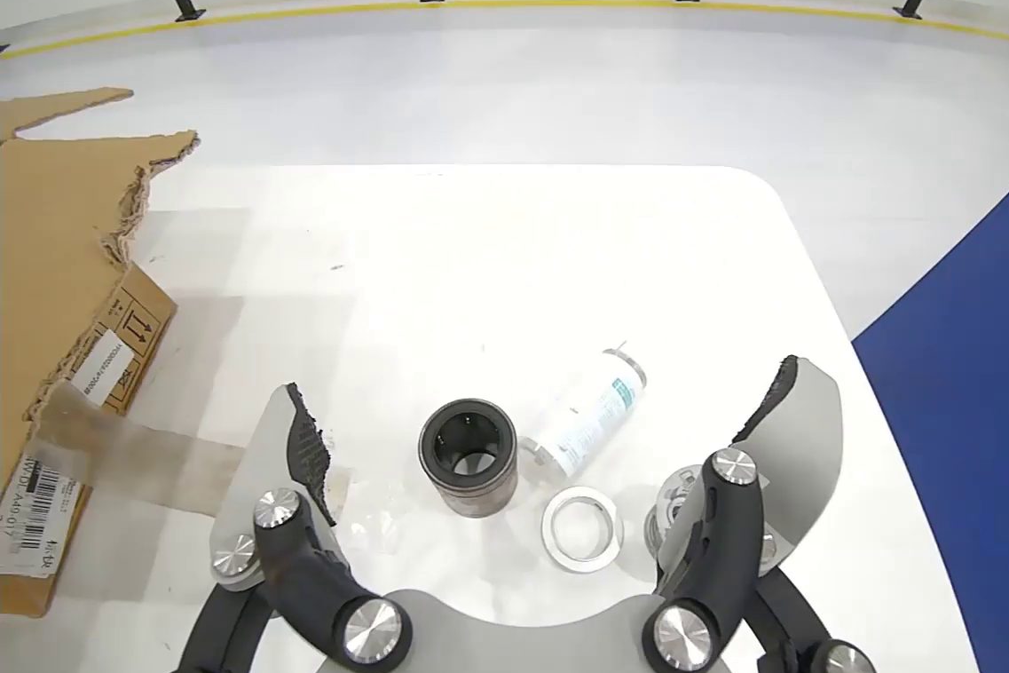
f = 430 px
longest dimension the white bottle
Measure in meters. Round it.
0.10 meters
Can the hand, opened 0.06 meters, get around the white bottle? (yes/no)
yes
How far is the cylinder at (x=467, y=447) from me, looking through this camera (meters)? Round it.
0.26 meters
what depth is the white bottle at
Measure in meters. Round it.
0.27 meters
What's the 3D distance the cylinder at (x=467, y=447) to the white bottle at (x=597, y=401) (meters)? Round it.
0.09 meters
